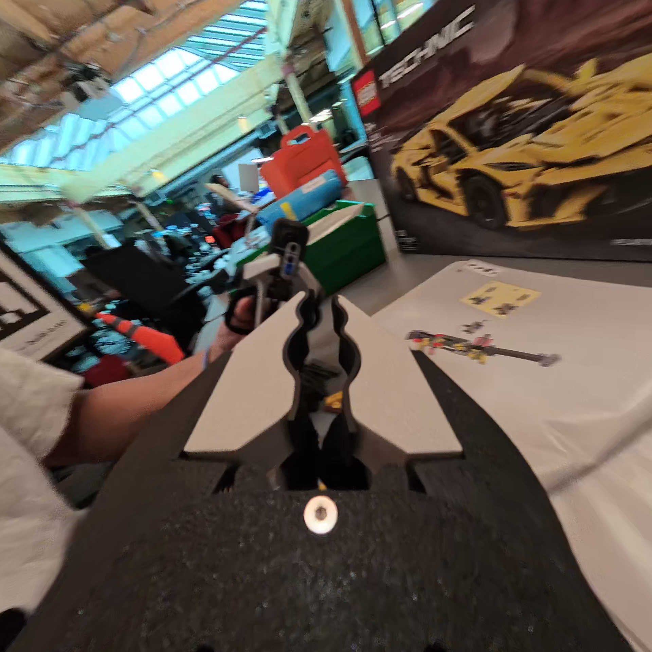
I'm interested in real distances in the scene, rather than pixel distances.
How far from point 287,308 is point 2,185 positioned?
7.057 m

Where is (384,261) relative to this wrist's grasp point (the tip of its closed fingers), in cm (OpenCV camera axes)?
(10.8, -10.3, 34.8)

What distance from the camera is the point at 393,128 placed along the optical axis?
0.359 meters

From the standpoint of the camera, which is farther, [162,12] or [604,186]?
[162,12]

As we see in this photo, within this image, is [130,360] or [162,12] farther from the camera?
[162,12]

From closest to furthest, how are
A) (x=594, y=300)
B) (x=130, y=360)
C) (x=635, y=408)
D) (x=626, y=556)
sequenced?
(x=626, y=556) < (x=635, y=408) < (x=594, y=300) < (x=130, y=360)

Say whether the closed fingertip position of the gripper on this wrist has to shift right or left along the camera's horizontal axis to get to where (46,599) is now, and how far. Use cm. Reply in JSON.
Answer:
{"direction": "left", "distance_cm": 4.4}

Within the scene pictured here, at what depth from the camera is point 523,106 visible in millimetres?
245

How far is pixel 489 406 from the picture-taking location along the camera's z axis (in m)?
0.205

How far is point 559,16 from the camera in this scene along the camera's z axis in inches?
7.86

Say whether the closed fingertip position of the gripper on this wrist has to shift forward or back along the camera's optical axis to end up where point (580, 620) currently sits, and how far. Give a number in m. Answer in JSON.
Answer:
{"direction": "back", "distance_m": 0.111}

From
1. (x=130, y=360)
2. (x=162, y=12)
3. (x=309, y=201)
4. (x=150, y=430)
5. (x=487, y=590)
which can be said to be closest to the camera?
(x=487, y=590)

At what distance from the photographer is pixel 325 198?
115.9cm

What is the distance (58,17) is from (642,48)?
5.635m

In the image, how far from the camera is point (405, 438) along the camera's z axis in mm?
67

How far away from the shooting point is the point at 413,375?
0.085m

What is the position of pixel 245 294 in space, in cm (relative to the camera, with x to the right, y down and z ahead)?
(-7.3, -2.8, 24.9)

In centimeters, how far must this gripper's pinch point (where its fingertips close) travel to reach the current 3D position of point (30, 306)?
77.9

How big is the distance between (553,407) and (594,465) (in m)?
0.037

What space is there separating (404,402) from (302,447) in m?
0.210

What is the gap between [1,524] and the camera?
0.222m

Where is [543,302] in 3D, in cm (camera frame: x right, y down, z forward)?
(20.5, -2.3, 25.8)

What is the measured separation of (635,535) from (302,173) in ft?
4.566

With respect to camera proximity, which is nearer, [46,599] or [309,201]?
[46,599]

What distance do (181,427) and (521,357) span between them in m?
0.252

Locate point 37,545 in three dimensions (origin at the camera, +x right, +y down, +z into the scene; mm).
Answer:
(-246, 187, 233)

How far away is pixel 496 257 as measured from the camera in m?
0.359
